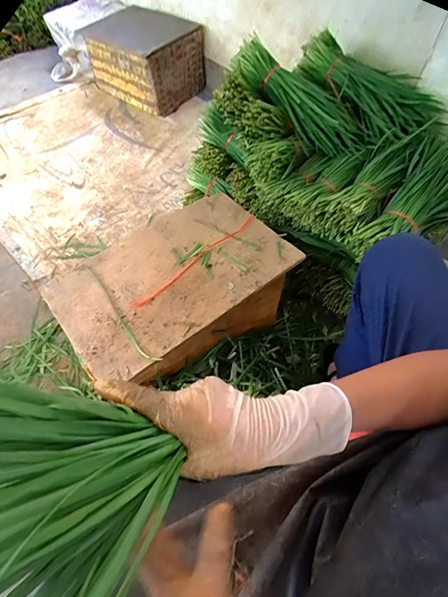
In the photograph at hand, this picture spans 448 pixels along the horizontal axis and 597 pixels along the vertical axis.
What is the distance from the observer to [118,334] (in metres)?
0.65

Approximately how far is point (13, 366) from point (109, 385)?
2.717 ft

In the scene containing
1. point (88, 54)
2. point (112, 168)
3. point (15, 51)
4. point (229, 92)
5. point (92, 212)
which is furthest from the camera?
point (15, 51)

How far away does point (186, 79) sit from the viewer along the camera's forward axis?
1.60 m

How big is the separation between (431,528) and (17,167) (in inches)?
67.28

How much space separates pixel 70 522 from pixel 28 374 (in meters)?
0.85

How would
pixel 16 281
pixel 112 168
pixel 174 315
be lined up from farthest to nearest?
pixel 112 168
pixel 16 281
pixel 174 315

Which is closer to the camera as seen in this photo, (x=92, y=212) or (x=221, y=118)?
(x=221, y=118)

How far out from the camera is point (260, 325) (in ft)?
3.34

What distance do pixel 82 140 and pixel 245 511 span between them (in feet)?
5.29

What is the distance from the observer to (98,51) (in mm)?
1580

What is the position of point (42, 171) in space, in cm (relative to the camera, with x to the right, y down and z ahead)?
(-74.8, -52.4, 142.2)

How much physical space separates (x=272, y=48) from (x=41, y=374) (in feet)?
4.59

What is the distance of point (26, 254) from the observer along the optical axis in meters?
1.19

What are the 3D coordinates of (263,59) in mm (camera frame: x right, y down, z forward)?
(102, -616, 891)

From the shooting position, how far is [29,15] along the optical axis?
6.088ft

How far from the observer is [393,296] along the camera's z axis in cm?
55.0

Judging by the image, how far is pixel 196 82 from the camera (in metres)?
1.66

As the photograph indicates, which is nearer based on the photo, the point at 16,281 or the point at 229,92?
the point at 229,92

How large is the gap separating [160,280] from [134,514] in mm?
523

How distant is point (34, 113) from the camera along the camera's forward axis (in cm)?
166.2

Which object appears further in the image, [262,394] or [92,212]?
[92,212]

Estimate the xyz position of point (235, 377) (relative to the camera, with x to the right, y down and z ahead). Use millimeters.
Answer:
(24, 172, 753)
